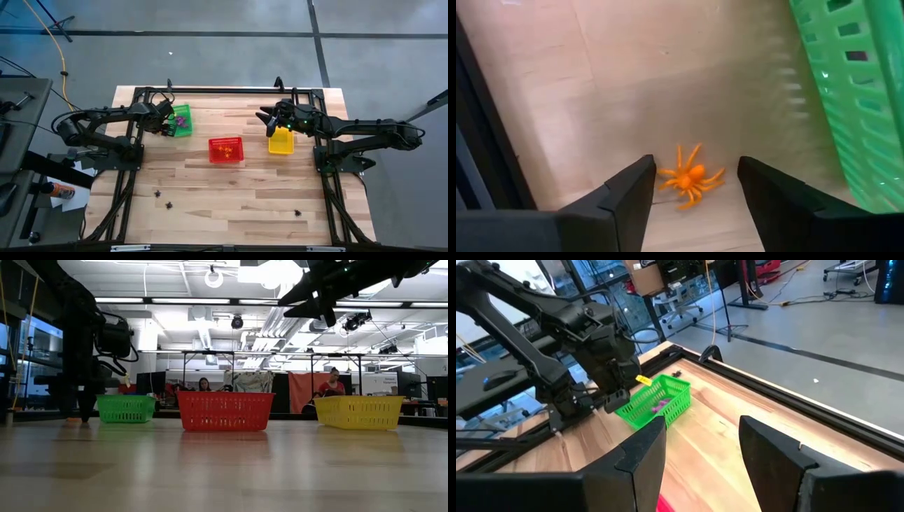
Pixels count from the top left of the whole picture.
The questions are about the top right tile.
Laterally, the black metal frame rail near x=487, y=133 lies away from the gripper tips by 9.4cm left.
